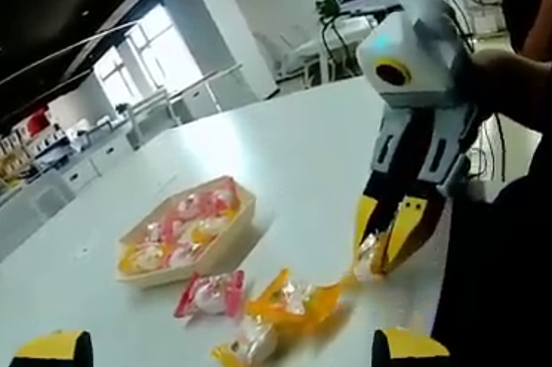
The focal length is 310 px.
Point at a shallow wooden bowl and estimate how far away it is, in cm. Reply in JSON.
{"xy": [194, 259], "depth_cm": 33.4}
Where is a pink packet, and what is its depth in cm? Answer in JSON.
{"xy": [209, 293], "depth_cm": 27.2}
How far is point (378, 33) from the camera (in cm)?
18.5
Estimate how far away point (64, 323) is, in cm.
36.7
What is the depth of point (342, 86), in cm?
73.9
